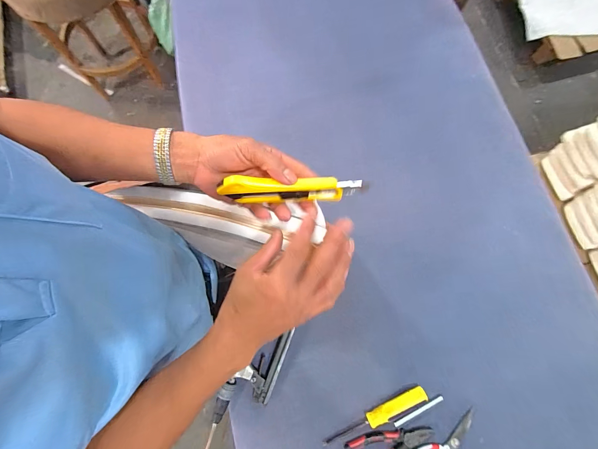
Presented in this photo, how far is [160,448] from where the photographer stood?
11.56 inches

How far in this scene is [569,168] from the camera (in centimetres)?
120.9

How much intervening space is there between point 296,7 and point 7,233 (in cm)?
86.1

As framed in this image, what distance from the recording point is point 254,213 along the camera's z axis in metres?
0.430

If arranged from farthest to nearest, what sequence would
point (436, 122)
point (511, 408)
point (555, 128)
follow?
point (555, 128)
point (436, 122)
point (511, 408)

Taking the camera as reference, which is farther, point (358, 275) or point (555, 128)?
point (555, 128)

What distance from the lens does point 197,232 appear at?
44.3 cm

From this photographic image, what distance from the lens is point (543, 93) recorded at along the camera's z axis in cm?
152.9

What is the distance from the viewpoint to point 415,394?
525 mm

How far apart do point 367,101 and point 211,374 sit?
65.5 cm

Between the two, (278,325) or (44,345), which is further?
(278,325)

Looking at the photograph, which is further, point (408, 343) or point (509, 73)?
point (509, 73)

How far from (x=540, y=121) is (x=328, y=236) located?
179.2 centimetres

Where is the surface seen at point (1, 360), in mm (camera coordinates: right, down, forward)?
(-170, 77, 168)

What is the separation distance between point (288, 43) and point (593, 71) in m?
1.739

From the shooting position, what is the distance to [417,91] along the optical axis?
2.338 ft

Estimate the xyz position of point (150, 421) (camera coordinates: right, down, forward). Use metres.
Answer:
(-0.148, 0.196, 0.292)

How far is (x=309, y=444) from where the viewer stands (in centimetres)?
52.7

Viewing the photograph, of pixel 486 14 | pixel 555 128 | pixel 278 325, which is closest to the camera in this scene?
pixel 278 325

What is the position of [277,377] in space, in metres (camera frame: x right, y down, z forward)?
(-0.040, 0.287, 0.551)

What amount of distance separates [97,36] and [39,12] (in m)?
0.712

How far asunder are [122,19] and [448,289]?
1738mm

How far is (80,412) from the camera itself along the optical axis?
21.0cm
